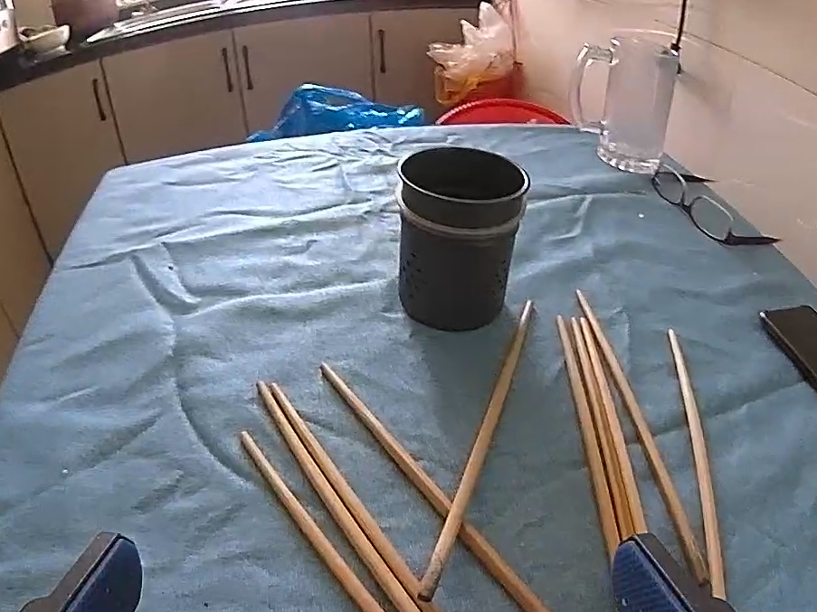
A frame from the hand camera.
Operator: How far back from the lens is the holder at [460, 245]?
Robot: 0.32 metres
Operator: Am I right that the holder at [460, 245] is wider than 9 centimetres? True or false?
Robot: false
